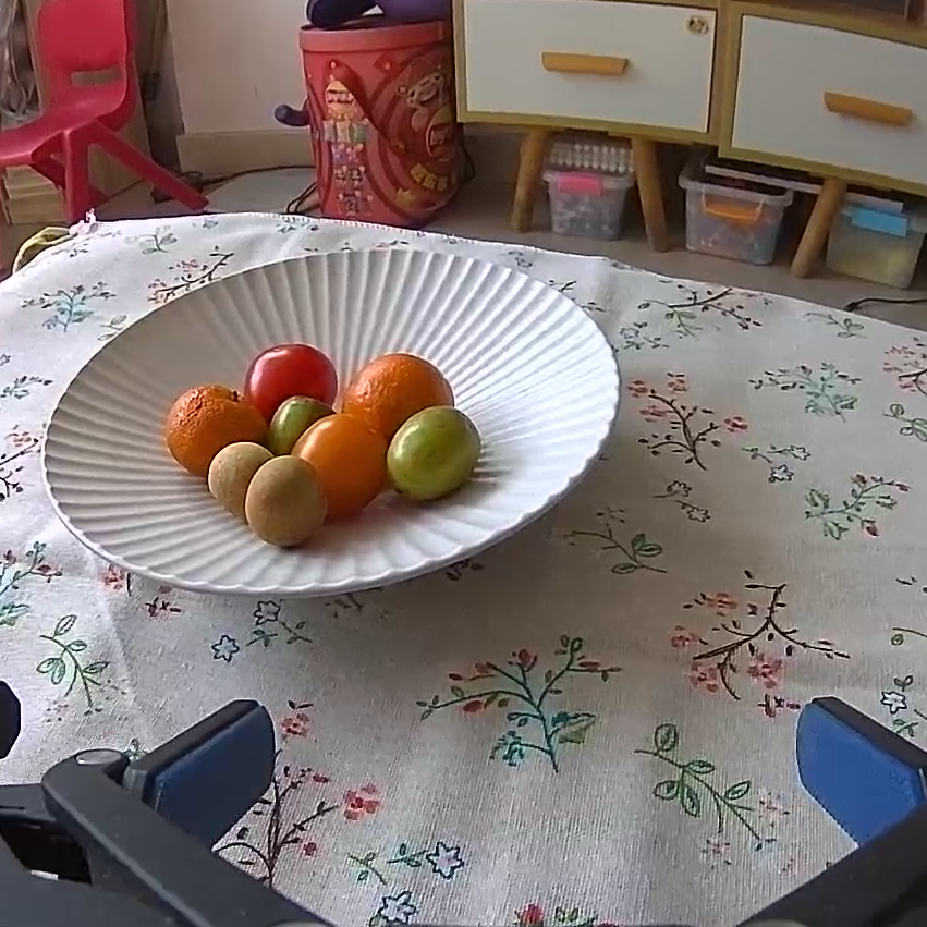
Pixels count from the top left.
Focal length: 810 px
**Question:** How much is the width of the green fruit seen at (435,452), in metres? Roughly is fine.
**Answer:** 0.03 m

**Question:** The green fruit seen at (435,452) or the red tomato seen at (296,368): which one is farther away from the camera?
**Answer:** the red tomato

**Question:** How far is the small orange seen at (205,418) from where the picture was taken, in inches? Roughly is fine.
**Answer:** 10 in

